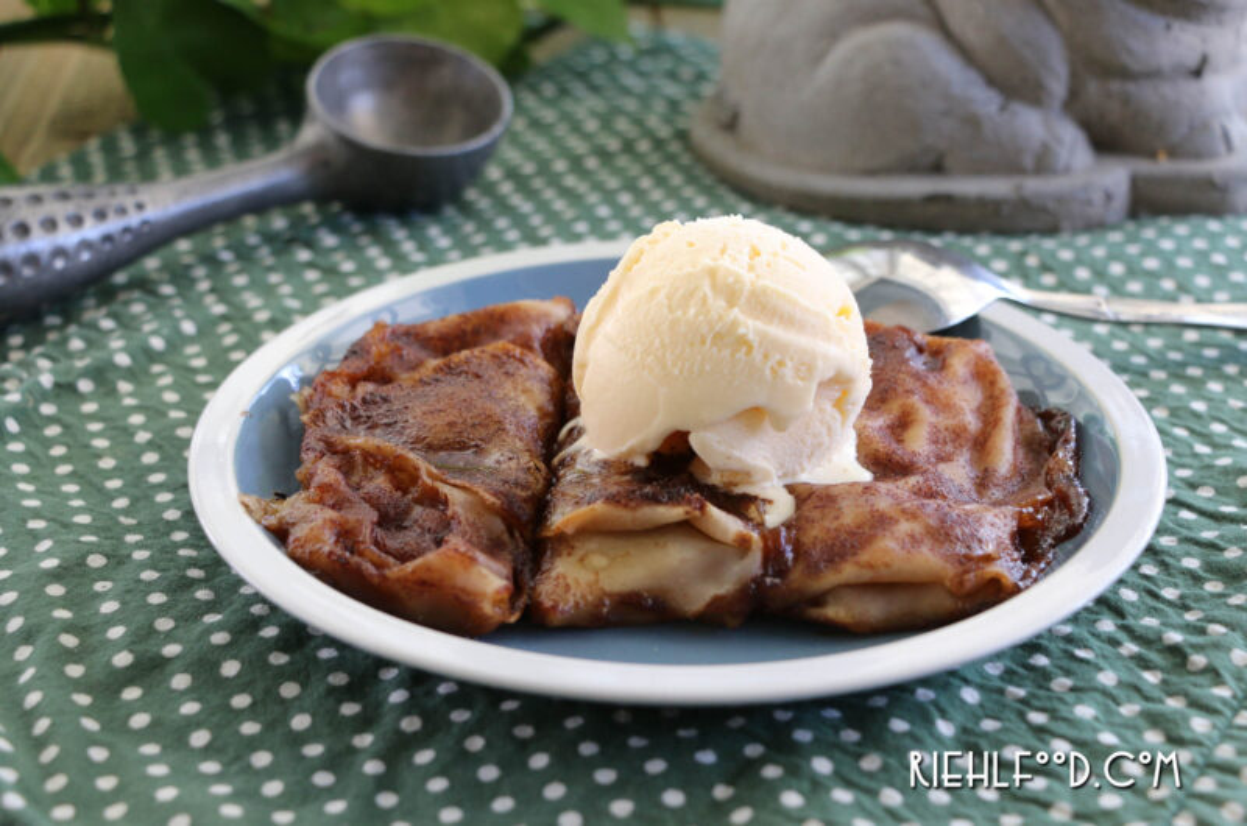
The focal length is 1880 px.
How wide must the gripper open to fit around the scoop of vanilla ice cream at (725,357)?
0.058 metres

Depth of the spoon bowl at (404,120) from the viewer?
0.595 metres

Determine whether the spoon bowl at (404,120) is wider than 0.094 metres.
No

how long is the thing, the white plate at (657,655)
0.181 metres

Say the depth of the white plate at (657,655).
0.353 metres

Depth to the scoop of vanilla ice cream at (725,357), please.
0.370 metres

